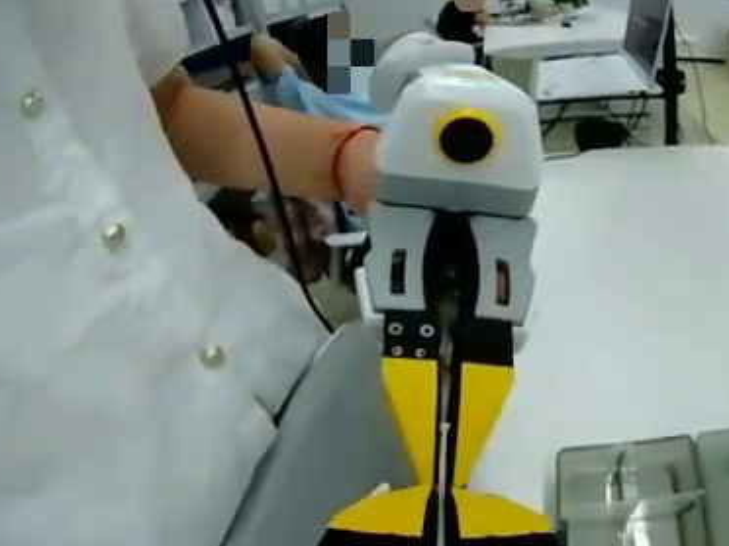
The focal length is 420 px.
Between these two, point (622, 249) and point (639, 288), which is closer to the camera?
point (639, 288)

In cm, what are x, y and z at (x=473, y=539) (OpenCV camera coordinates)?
(2.1, 5.8, 7.4)

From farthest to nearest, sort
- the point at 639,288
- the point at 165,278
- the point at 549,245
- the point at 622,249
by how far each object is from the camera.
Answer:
the point at 549,245, the point at 622,249, the point at 639,288, the point at 165,278

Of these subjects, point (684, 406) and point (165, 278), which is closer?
point (165, 278)

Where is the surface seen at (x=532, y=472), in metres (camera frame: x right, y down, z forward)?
(0.139, 0.172, 0.306)

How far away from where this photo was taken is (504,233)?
0.609 feet

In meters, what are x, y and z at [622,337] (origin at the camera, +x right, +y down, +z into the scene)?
(0.268, 0.066, 0.371)

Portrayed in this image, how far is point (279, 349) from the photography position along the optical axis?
27.0cm

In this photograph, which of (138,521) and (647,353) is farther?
(647,353)

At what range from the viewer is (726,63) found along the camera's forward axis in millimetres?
2917

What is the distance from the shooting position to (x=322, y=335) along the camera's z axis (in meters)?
0.326

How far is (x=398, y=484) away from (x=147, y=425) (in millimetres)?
207

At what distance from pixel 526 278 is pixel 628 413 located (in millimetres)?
247

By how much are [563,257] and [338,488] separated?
15.88 inches

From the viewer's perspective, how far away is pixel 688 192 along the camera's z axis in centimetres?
50.5

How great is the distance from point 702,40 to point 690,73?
69.4cm

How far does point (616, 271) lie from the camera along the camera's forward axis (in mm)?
445

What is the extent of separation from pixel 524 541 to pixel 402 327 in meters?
0.102

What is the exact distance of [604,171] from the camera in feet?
2.055

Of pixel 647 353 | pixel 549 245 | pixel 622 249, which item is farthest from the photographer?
pixel 549 245

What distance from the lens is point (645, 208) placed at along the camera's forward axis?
51.3cm

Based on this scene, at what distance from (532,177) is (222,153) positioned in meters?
0.254

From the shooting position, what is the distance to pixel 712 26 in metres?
2.749
